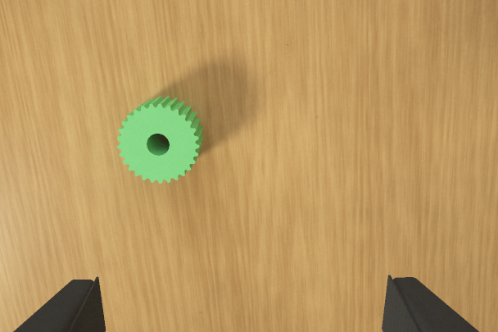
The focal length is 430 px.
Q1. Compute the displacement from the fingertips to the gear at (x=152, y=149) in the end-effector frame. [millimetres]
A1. Left by 38 mm, up by 18 mm and forward by 75 mm

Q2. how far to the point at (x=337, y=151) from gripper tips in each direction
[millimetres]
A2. Right by 44 mm, up by 13 mm and forward by 90 mm

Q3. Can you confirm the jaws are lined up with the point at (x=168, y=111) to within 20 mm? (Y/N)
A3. N

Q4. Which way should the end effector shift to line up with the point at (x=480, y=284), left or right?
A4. Right

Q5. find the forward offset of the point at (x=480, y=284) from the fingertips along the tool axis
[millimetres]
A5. 85 mm

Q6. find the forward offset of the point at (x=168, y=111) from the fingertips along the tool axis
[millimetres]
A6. 71 mm

